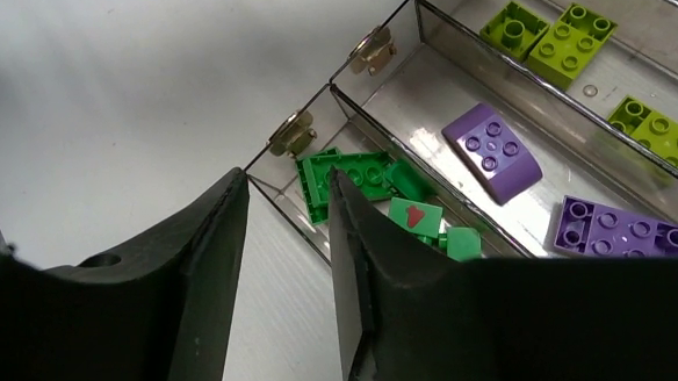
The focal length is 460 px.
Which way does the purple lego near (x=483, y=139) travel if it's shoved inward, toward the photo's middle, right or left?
left
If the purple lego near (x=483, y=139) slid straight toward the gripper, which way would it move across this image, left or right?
left
